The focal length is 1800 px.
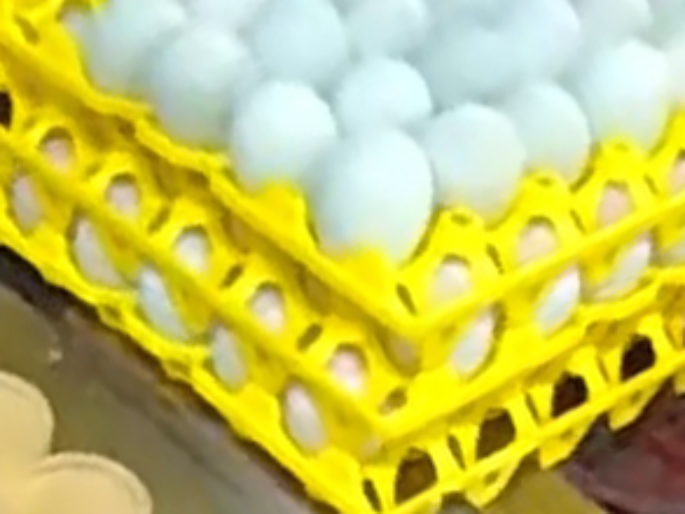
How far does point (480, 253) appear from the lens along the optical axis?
68.0cm

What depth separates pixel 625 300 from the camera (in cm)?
76.5

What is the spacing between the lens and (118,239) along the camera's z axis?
779mm

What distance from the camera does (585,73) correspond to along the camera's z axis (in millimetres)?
756

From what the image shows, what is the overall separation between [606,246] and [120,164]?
206 mm

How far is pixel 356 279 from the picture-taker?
0.64 m

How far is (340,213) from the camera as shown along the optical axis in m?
0.66

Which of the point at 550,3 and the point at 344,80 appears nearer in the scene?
the point at 344,80

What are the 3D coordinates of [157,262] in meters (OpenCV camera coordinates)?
(-0.078, 0.002, 0.760)

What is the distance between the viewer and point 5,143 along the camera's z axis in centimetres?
80.8

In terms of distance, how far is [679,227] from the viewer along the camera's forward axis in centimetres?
76.7

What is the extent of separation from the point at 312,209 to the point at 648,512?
0.34 meters

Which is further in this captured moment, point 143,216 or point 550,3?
point 550,3

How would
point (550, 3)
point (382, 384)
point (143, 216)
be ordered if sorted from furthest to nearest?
point (550, 3) > point (143, 216) > point (382, 384)

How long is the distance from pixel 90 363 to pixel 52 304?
32mm

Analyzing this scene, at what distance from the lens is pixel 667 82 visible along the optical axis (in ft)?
2.54

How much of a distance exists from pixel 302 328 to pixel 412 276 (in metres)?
0.06

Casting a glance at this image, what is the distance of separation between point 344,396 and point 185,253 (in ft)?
0.35

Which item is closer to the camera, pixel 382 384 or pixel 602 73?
pixel 382 384

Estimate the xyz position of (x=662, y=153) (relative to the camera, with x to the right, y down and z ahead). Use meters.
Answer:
(0.138, -0.045, 0.774)

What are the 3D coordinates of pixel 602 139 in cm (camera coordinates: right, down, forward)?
(10.7, -4.9, 74.0)

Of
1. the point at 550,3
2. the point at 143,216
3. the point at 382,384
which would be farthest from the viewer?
the point at 550,3
